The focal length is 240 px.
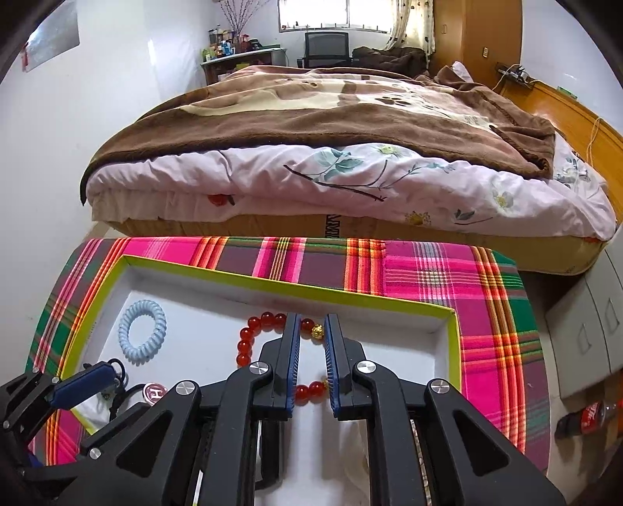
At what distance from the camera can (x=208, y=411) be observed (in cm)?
6.2

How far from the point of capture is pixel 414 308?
13.7 cm

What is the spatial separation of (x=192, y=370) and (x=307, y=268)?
0.121 m

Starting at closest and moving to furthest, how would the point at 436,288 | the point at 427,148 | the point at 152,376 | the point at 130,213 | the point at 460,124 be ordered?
the point at 152,376 < the point at 436,288 < the point at 427,148 < the point at 130,213 < the point at 460,124

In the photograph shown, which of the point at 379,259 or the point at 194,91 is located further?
the point at 194,91

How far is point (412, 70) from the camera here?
4.769 feet

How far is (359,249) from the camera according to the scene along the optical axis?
0.674 ft

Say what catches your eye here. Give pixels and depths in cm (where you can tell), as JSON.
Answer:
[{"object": "bed", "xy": [343, 155], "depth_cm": 41.4}, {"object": "curtained window", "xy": [334, 15]}]

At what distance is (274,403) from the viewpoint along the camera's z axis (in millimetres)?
66

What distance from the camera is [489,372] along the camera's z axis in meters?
0.128

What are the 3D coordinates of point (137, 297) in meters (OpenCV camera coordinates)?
(-0.163, 0.034, 0.183)

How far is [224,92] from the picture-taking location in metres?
0.724

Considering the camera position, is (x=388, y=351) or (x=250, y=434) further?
(x=388, y=351)

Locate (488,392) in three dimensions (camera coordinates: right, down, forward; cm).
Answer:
(13.1, 9.6, 11.8)

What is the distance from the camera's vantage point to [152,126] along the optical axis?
0.530 meters

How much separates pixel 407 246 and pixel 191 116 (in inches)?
28.80

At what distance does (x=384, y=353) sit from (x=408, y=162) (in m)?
0.371

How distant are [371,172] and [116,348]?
17.36 inches
